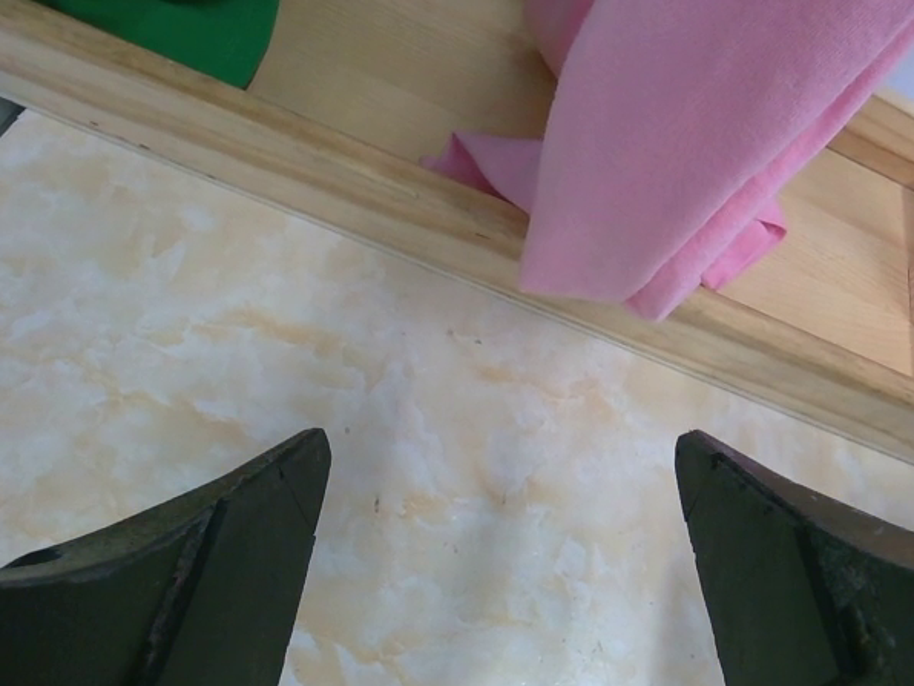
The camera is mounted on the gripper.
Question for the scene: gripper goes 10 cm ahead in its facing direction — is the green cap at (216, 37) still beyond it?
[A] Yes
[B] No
A
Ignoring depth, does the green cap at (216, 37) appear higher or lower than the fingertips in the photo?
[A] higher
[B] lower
A
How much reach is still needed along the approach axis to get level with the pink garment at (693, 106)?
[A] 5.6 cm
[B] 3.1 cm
A
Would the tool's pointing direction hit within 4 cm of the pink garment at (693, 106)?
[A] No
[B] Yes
A
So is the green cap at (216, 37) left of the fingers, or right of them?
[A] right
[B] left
B
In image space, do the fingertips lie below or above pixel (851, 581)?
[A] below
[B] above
B
